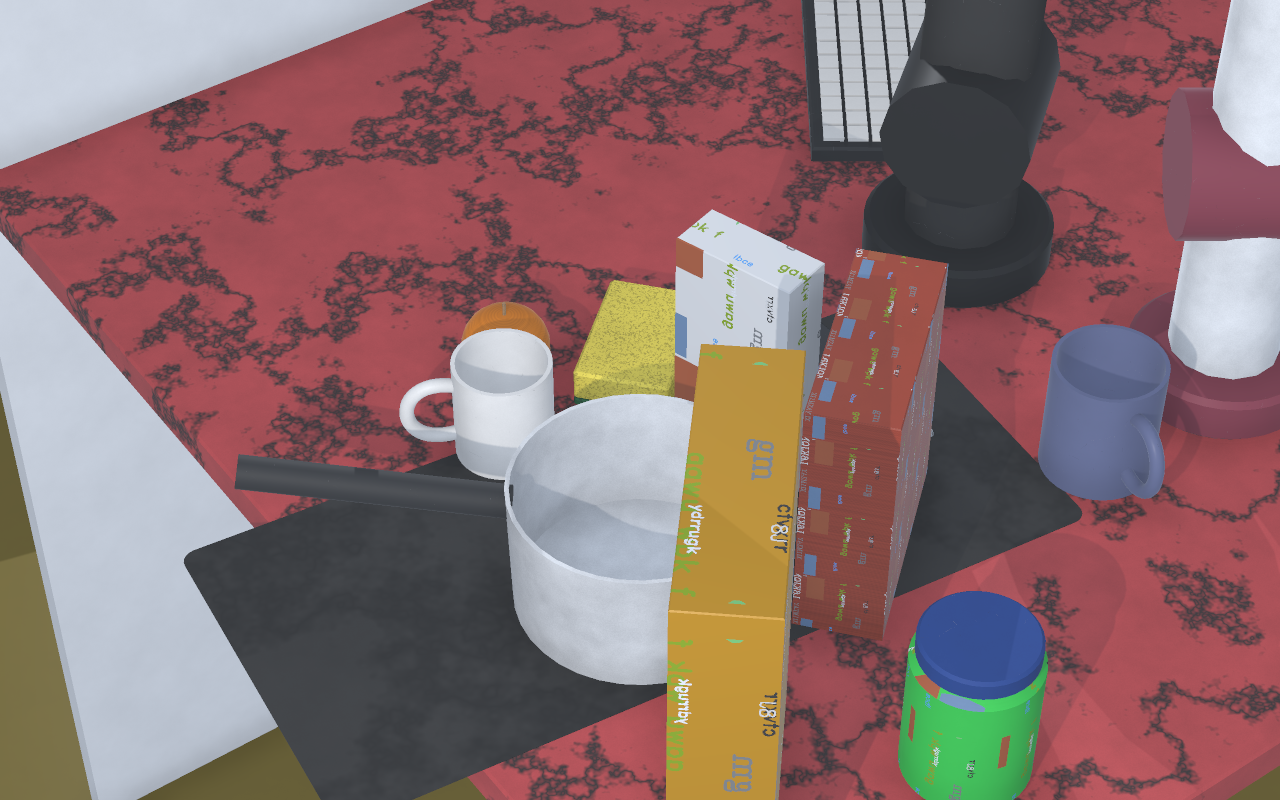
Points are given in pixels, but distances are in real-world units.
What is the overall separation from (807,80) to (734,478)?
31.32 inches

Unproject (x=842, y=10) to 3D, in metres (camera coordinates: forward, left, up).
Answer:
(2.166, -0.168, 0.322)

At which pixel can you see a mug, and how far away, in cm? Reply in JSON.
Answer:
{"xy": [489, 398], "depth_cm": 173.2}

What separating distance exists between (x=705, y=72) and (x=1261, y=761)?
2.575ft

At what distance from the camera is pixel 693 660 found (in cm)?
132.3

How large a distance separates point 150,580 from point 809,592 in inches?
36.54

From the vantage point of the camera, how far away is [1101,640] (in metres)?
1.67

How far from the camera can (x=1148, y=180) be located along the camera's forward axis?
2.03 meters

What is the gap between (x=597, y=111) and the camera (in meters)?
2.09

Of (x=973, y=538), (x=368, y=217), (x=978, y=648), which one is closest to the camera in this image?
(x=978, y=648)

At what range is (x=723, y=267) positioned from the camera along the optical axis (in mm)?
1656

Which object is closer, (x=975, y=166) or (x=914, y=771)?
(x=914, y=771)

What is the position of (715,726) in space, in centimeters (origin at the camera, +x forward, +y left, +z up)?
(135.6, -3.9, -16.9)

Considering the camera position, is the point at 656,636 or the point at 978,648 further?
the point at 656,636

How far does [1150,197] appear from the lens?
201.0 centimetres

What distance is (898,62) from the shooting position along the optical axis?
2112mm

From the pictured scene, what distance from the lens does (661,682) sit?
164.7 centimetres

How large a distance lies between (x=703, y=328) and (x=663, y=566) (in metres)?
0.16
